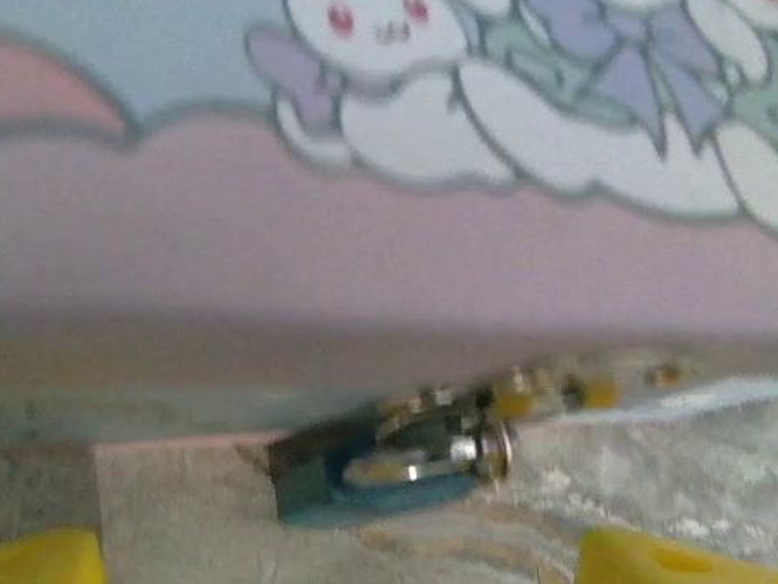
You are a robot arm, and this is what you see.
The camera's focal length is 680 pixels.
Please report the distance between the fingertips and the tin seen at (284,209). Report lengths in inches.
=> approximately 2.6 inches
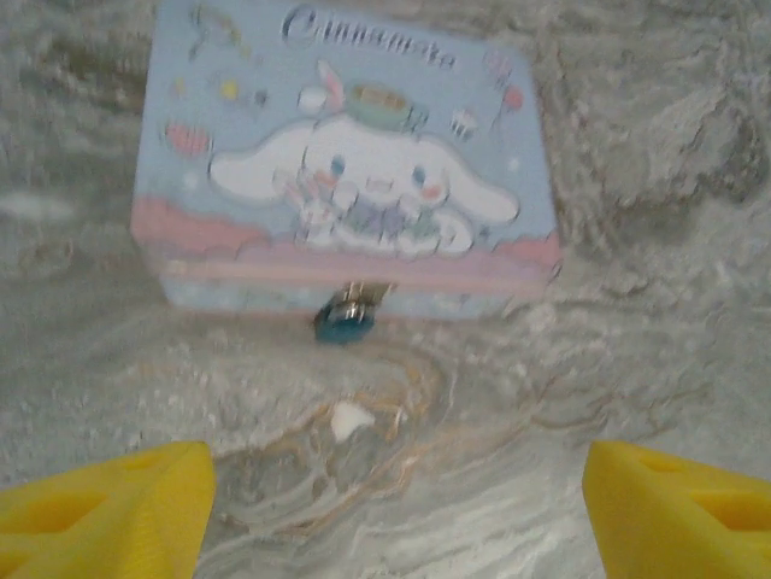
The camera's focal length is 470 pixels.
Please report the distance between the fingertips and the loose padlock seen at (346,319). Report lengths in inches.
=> approximately 5.0 inches
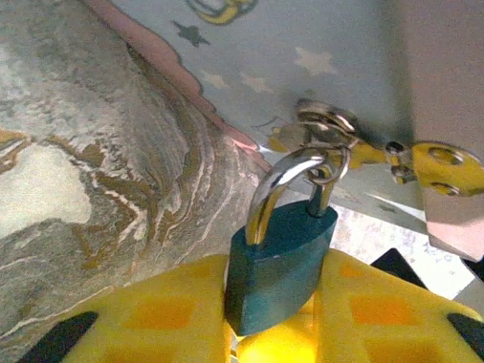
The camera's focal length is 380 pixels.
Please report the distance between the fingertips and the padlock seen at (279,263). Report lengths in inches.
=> approximately 0.9 inches
